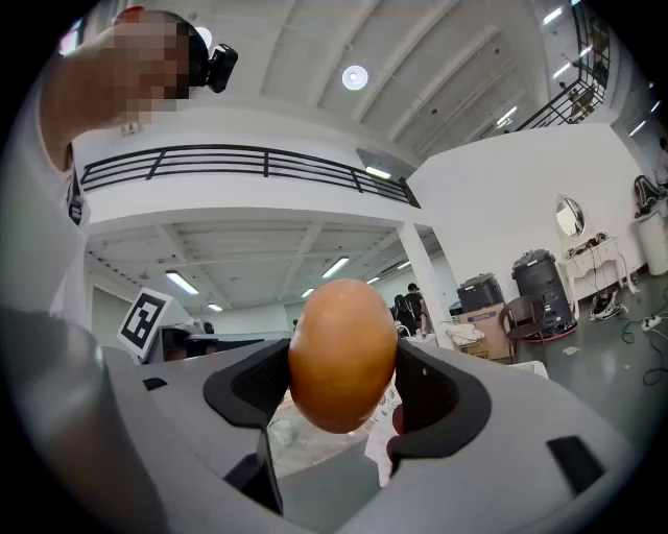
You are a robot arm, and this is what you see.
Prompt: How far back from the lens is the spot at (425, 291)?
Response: Maybe 218.8 cm.

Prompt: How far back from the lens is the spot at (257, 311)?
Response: Maybe 516.4 cm.

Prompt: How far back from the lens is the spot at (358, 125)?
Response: Maybe 371.1 cm.

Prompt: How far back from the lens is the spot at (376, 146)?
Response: Maybe 353.6 cm.

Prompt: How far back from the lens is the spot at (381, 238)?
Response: Maybe 344.9 cm.

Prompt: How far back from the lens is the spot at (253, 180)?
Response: Maybe 140.6 cm.

